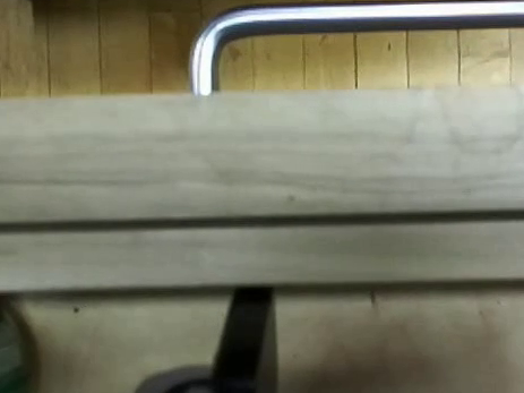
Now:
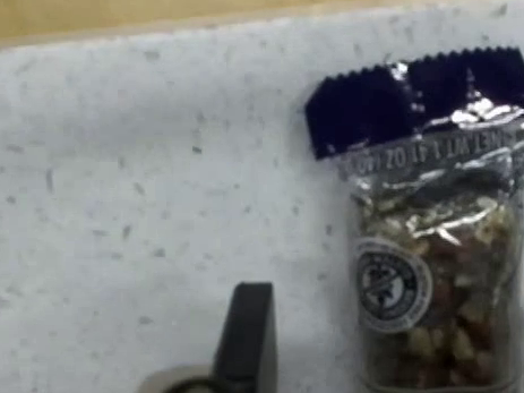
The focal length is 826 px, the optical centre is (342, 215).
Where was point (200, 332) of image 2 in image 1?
out of view
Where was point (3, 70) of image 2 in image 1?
out of view
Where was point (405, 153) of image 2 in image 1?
out of view
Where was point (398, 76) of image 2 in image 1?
out of view
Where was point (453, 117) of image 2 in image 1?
out of view
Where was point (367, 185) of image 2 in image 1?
out of view
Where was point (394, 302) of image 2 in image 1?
out of view
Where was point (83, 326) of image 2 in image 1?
out of view
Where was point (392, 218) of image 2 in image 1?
out of view
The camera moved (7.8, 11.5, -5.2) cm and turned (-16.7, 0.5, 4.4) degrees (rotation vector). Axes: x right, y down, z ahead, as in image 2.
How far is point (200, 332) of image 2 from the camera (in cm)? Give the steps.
Same point in image 1: out of view, so can't triangulate
Depth ≈ 18.6 cm
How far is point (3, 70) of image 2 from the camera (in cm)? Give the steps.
Same point in image 1: out of view, so can't triangulate
Depth ≈ 16.8 cm
